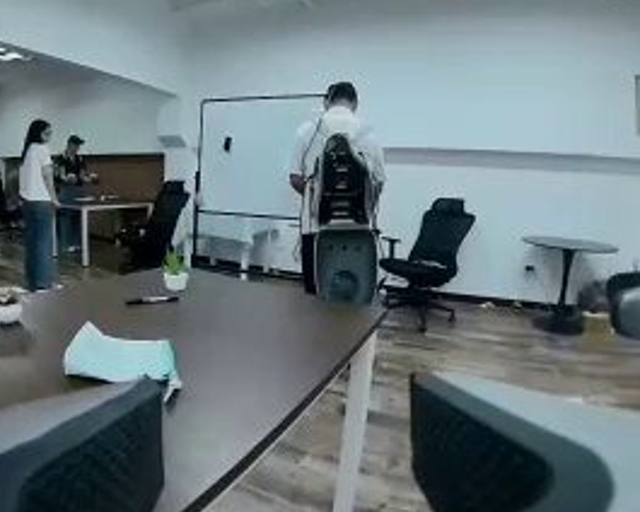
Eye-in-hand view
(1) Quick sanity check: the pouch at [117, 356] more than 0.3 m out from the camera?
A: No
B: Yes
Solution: B
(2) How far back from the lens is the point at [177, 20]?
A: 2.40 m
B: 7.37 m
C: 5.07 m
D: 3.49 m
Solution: D
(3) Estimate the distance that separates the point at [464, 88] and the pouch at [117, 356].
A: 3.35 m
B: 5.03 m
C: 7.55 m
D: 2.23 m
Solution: A
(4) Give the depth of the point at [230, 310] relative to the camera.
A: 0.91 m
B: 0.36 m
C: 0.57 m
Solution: A
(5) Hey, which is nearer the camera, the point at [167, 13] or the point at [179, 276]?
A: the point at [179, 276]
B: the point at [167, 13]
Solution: A
